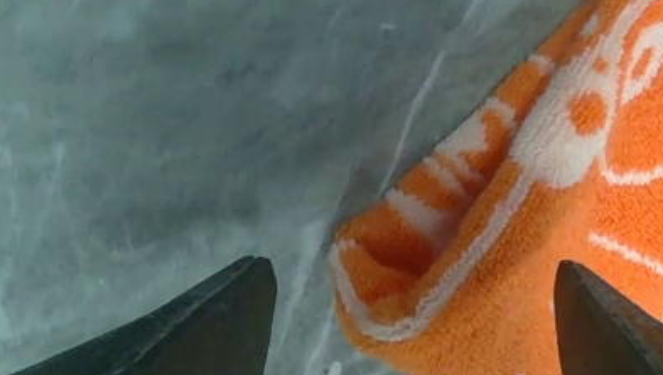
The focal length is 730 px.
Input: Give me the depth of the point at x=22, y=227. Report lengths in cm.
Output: 15.6 cm
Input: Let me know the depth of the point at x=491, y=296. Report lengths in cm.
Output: 15.4 cm
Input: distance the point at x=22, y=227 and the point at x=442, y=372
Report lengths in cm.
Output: 9.1 cm
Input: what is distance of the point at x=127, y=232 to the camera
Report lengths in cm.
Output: 16.4 cm
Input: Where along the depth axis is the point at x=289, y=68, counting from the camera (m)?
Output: 0.161 m
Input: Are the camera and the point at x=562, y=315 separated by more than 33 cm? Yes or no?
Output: No
